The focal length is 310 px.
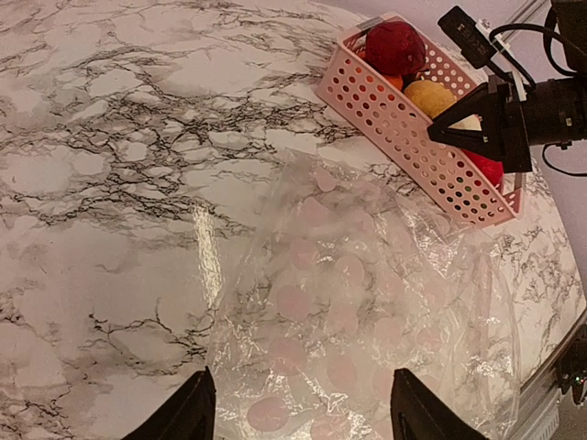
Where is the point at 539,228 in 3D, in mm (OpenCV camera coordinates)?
(466, 5, 476)

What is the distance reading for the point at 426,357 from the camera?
0.28m

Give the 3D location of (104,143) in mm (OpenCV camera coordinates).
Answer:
(-178, -75, 238)

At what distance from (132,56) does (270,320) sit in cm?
31.9

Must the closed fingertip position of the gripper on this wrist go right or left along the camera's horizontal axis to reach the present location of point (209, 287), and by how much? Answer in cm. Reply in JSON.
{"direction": "left", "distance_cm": 7.1}

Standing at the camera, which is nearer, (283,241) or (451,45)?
(283,241)

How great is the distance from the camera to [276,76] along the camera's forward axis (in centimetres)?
34.6

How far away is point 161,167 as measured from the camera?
0.25 m

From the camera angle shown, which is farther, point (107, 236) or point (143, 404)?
point (107, 236)

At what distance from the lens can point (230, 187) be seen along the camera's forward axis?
269 millimetres

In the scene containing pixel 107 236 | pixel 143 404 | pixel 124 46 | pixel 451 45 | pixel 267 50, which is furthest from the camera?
pixel 451 45

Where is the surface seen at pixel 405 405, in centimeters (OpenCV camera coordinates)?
(3.2, 5.4, 7.9)

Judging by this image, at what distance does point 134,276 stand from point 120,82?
8.10 inches

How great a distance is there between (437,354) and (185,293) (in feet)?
0.83

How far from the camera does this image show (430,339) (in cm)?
28.8

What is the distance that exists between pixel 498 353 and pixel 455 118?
0.963 ft

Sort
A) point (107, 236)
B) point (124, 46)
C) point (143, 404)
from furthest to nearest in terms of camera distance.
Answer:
point (124, 46), point (107, 236), point (143, 404)

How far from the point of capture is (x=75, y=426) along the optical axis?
151 millimetres

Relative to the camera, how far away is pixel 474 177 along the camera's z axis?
0.981 ft

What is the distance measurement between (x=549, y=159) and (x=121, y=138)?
849 millimetres

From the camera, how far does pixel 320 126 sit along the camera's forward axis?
0.34 meters

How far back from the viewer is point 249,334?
228mm

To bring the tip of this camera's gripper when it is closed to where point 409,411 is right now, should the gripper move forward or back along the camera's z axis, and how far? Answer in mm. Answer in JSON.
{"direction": "back", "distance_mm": 17}

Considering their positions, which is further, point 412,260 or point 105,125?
point 412,260

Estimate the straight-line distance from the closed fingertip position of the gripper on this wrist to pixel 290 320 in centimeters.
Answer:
15.4

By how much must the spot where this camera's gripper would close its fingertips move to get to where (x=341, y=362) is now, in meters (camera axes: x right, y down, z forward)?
(0.035, 0.063, 0.153)

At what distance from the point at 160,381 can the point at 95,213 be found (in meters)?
0.14
